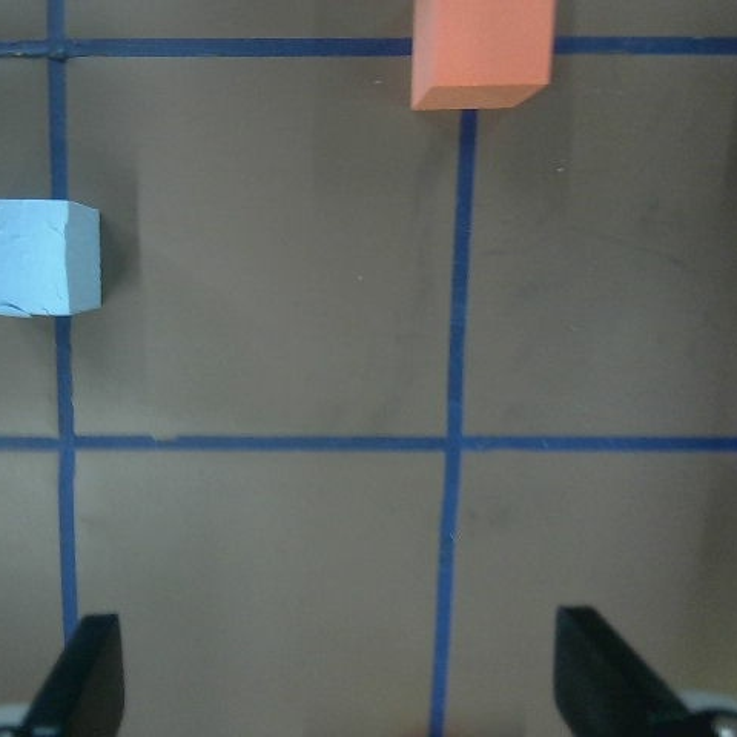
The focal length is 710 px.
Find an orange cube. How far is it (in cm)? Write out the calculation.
Position in the image: (484, 52)
Endpoints: (413, 55), (550, 55)
Apparent size = 550 − 413 = 137 px
Physical size ≈ 7.4 cm
Distance = focal length × physical size ÷ apparent size = 710 × 7.4 ÷ 137 = 38.4 cm
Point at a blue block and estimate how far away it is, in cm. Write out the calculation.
Position in the image: (29, 252)
Endpoints: (28, 200), (30, 315)
Apparent size = √((30 − 28)² + (315 − 200)²) = 115 px
Physical size ≈ 6.0 cm
Distance = focal length × physical size ÷ apparent size = 710 × 6.0 ÷ 115 = 37.0 cm
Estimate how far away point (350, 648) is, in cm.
47.4
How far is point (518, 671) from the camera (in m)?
0.475
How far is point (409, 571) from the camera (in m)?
0.464
